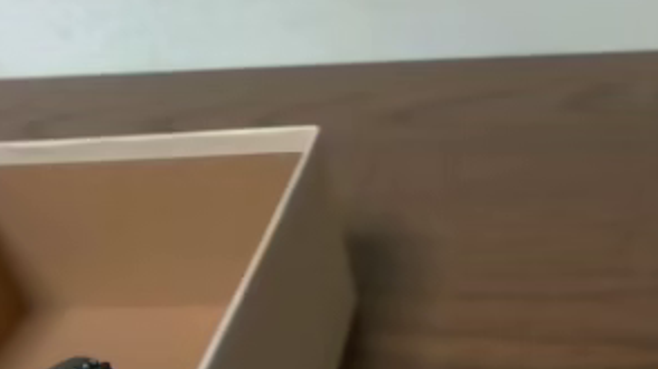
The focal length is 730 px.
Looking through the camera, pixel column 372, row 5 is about 59.6 cm away.
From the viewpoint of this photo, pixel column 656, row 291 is 33.6 cm away.
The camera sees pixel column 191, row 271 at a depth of 38.4 cm.
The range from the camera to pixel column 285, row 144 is 32.5 cm.
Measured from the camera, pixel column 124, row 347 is 38.5 cm away.
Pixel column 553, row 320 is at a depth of 33.6 cm.
